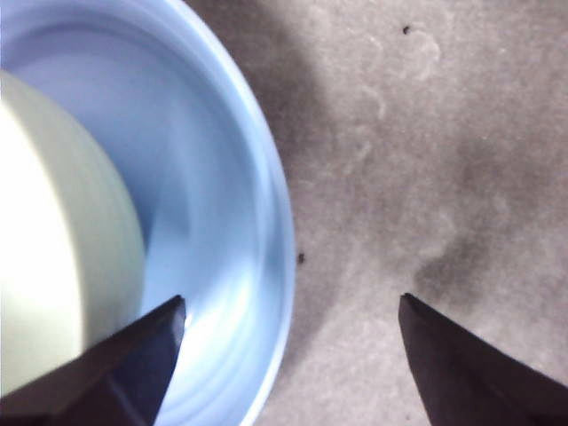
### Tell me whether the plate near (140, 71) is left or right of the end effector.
Left

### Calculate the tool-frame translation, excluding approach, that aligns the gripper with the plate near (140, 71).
0.058 m left; 0.067 m up

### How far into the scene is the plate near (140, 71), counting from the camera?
0.152 m

